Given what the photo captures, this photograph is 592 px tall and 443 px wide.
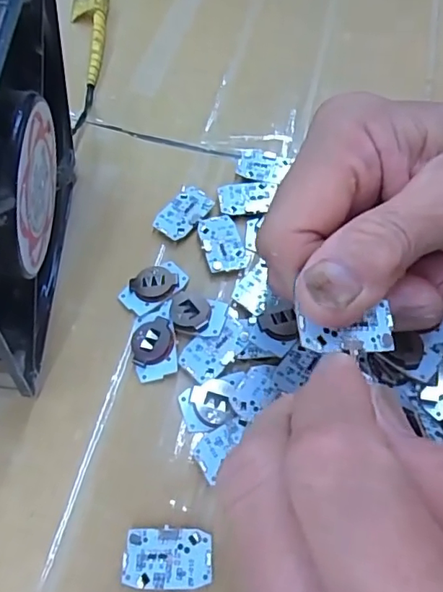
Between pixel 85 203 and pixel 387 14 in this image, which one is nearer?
pixel 85 203

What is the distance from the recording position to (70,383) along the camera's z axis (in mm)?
212

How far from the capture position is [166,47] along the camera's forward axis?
0.31 metres

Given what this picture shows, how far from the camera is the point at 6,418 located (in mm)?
204

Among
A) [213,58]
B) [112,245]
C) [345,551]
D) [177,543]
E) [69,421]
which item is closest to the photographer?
[345,551]

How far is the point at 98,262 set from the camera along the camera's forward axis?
9.45 inches

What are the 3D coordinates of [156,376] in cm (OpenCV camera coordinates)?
(-2.6, 3.2, 21.2)

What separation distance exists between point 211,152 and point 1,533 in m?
0.20

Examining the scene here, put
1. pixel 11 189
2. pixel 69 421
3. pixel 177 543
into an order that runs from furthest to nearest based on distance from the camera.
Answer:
1. pixel 69 421
2. pixel 177 543
3. pixel 11 189

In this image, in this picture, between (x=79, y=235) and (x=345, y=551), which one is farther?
(x=79, y=235)

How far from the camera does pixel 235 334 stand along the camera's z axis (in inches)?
8.58

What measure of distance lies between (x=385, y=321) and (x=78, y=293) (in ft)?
0.44

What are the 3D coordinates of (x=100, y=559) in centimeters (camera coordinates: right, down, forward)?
(-4.2, 9.2, 18.4)

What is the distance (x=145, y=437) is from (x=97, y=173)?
136 mm

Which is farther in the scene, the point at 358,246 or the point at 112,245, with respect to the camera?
the point at 112,245

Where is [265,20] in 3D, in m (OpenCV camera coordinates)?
(0.028, -0.179, 0.333)

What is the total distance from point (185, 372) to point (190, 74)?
0.18 metres

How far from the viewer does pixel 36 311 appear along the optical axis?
0.20 m

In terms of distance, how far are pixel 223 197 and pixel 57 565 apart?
0.549 ft

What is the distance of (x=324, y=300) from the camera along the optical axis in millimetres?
147

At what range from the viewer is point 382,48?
1.034 ft

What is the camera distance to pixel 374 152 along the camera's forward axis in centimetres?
16.5

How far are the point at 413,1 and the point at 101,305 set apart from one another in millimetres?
297
